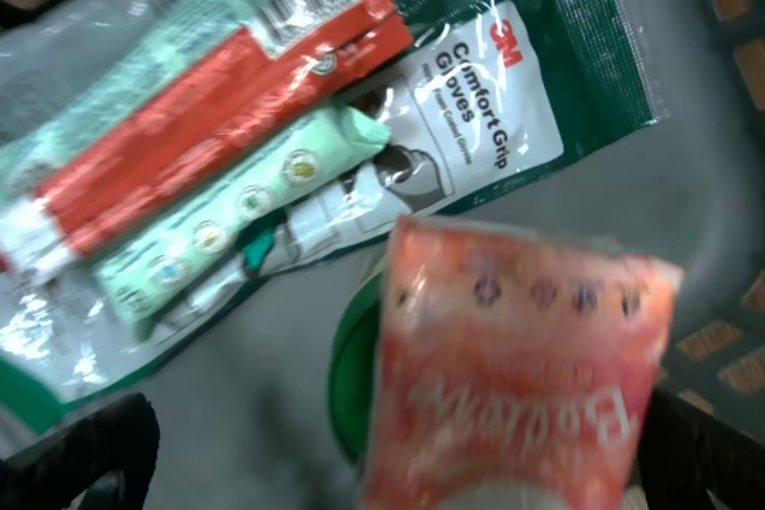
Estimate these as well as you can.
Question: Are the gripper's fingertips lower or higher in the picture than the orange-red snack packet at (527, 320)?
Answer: Lower

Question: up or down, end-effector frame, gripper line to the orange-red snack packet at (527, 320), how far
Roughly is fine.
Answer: 3 centimetres up

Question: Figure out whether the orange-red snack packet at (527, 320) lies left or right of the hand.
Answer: Right

